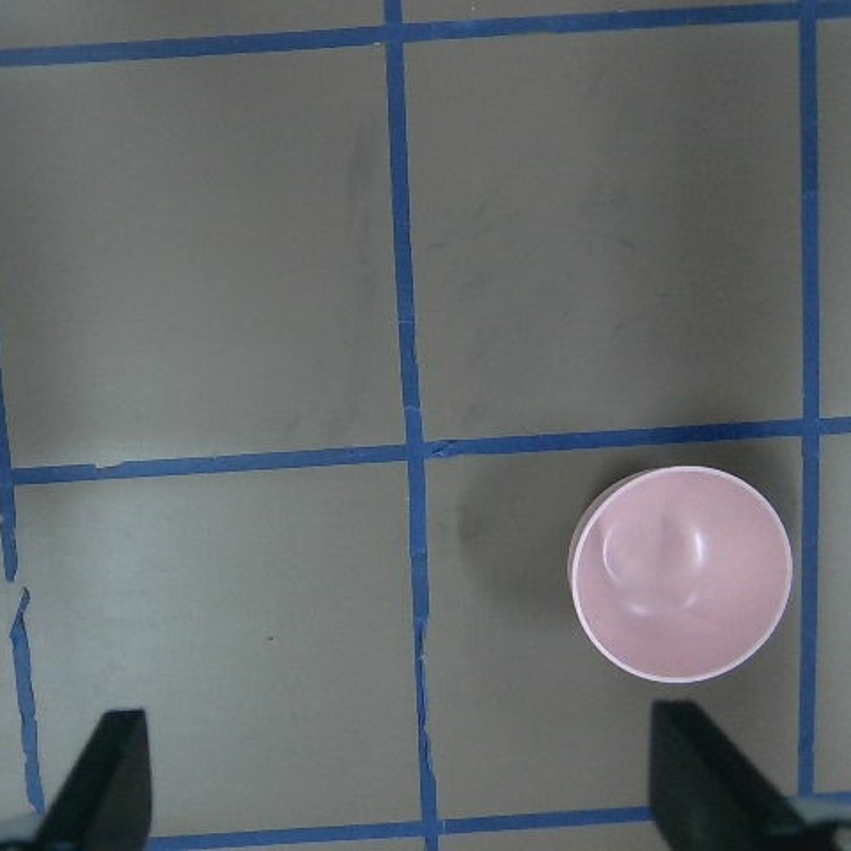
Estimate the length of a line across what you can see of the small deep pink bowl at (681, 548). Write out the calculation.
Actual size: about 11.9 cm
Edge pixels: (680, 467), (680, 681)
Apparent size = 681 - 467 = 214 px
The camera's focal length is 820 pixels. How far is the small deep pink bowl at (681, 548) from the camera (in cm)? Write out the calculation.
Distance from the camera = focal length * actual size / apparent size = 820 * 11.9 / 214 = 45.6 cm
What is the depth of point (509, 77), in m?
0.464
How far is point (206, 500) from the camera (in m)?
0.489
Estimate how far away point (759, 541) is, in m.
0.458
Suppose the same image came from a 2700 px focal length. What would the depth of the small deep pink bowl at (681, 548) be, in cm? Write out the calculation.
Distance from the camera = focal length * actual size / apparent size = 2700 * 11.9 / 214 = 150.1 cm
